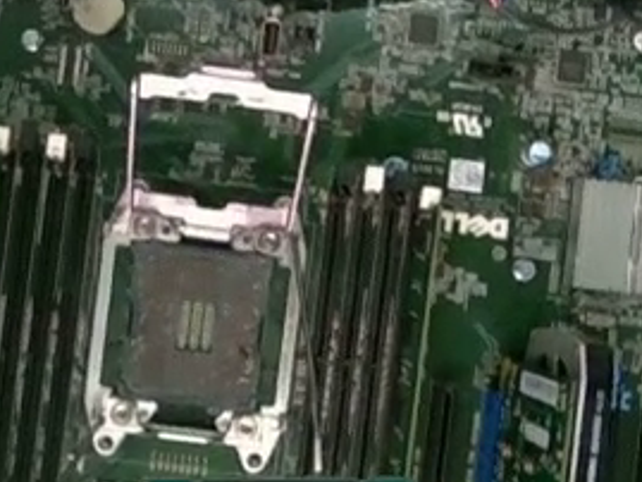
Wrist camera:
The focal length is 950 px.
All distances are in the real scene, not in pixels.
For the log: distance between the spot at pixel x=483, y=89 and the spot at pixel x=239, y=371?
14.1 centimetres
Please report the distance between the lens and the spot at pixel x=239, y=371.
35.3 centimetres
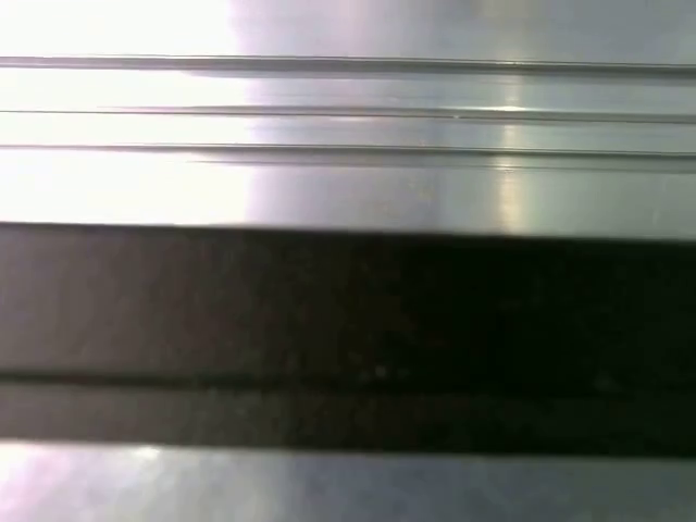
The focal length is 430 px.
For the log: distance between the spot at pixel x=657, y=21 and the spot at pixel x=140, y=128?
23.6 centimetres
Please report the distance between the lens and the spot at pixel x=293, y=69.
19.4 centimetres
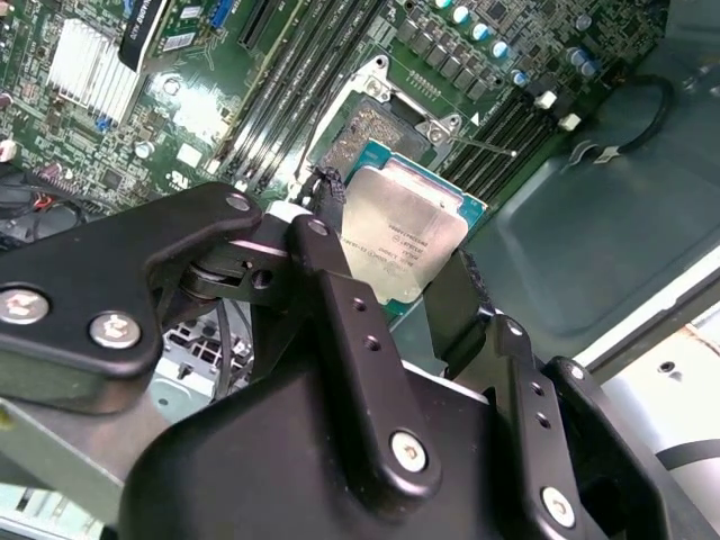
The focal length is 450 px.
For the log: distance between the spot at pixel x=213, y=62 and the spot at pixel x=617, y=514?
27.4 centimetres
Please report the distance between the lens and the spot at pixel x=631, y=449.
9.5 centimetres
